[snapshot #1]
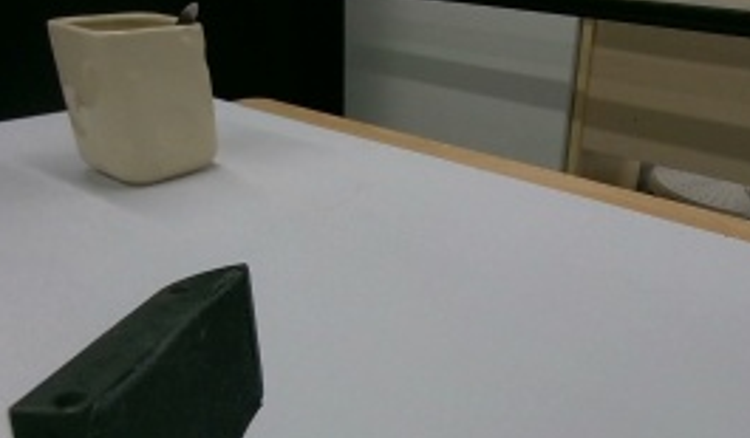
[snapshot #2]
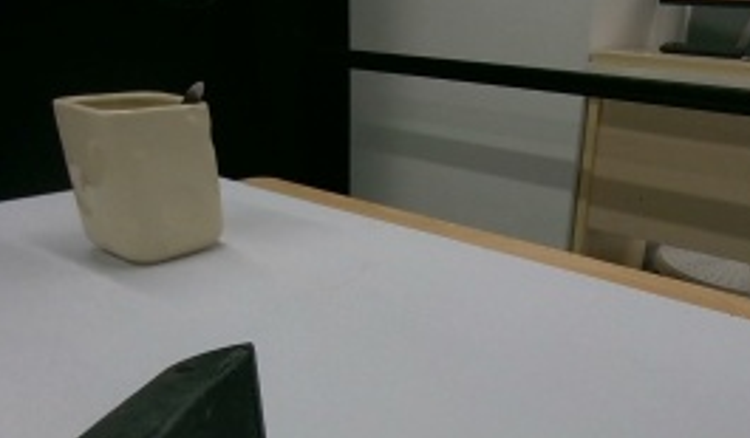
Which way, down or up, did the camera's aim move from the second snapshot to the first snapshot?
down

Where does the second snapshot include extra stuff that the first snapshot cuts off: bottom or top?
top

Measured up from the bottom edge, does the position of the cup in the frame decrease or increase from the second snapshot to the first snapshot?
increase

